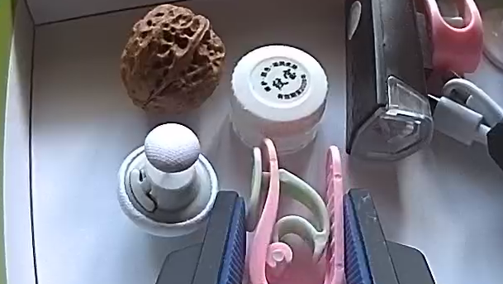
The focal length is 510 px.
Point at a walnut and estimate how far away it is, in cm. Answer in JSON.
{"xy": [173, 56], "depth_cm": 13.4}
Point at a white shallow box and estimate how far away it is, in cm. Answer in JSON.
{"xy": [17, 94], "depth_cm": 13.6}
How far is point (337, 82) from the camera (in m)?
0.165
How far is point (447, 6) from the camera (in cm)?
16.8
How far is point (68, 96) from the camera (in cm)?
15.0
